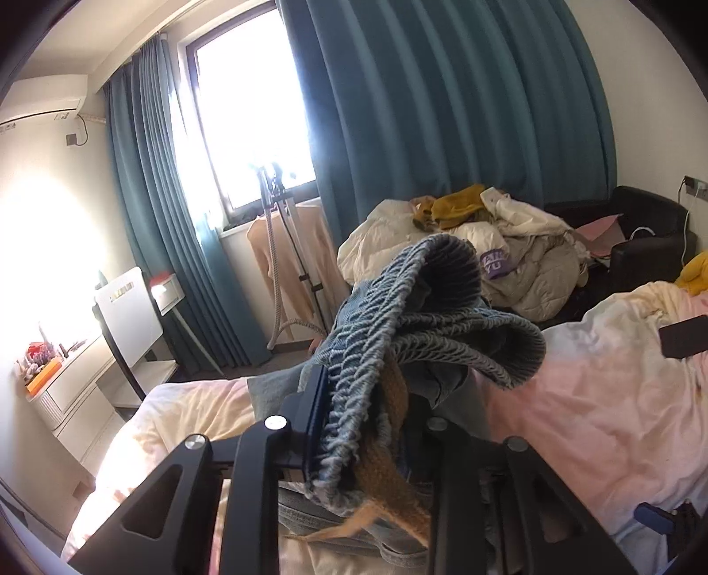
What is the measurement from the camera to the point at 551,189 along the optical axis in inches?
40.48

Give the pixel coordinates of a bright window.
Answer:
[248, 111]

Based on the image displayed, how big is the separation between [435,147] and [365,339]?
48.44 inches

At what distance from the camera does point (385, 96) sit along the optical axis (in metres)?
0.940

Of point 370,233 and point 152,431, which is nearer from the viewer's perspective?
point 152,431

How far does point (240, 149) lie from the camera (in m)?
1.263

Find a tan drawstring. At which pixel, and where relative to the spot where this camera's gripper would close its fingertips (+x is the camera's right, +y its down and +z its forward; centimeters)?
[393,478], offset (1.3, 2.1, -5.9)

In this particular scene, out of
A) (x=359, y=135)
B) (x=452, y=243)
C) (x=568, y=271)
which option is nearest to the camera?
(x=452, y=243)

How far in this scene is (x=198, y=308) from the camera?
57.30 inches

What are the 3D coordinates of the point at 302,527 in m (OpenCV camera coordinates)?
(-0.055, 0.246, 0.217)

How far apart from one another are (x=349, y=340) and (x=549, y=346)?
0.393 m

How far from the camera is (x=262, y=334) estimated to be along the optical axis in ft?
5.281

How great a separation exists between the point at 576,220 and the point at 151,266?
2.469 meters

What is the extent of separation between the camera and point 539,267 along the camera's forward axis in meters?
0.721

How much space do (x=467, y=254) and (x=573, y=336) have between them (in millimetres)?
369

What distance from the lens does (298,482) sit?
6.6 centimetres

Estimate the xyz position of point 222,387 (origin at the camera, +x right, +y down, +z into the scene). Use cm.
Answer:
(-24.9, 16.4, 45.7)

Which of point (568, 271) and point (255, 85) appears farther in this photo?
point (255, 85)

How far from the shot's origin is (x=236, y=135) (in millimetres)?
1221
